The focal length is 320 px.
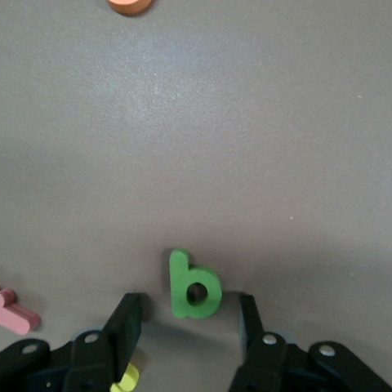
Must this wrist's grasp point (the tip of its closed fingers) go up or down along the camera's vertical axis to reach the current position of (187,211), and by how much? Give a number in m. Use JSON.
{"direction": "up", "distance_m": 0.053}

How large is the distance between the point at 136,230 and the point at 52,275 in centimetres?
5.0

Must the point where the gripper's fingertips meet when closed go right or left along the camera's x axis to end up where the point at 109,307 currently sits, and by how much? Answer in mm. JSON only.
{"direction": "left", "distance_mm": 41}

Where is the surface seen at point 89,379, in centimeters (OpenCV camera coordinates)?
(-3.0, 5.2, 9.1)

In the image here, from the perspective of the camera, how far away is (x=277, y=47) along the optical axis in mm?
148

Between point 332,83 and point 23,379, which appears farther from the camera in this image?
point 332,83

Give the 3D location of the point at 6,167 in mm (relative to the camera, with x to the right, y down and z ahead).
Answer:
(-94, -14, 162)

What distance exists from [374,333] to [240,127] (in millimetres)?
122

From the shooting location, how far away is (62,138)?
159 millimetres

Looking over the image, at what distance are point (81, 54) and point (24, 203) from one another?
0.079 metres

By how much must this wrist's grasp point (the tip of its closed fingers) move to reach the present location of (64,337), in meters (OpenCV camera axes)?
(-0.065, 0.012, 0.001)

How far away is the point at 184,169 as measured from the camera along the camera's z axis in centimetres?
15.5

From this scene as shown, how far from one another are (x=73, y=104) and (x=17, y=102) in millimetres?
28

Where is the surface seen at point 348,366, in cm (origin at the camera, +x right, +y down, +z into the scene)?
(4.8, 5.4, 9.7)

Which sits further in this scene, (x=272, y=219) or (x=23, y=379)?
(x=272, y=219)

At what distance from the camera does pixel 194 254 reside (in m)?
0.157

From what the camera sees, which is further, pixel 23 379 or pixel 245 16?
pixel 245 16

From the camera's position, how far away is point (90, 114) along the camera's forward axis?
0.157 metres

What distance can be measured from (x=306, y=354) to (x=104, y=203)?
11.2 cm

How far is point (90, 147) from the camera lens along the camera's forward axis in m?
0.158

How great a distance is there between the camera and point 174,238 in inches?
6.18

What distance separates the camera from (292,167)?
151 millimetres

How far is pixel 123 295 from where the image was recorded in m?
0.161

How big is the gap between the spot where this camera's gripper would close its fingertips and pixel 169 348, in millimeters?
21

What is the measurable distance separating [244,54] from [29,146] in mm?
114
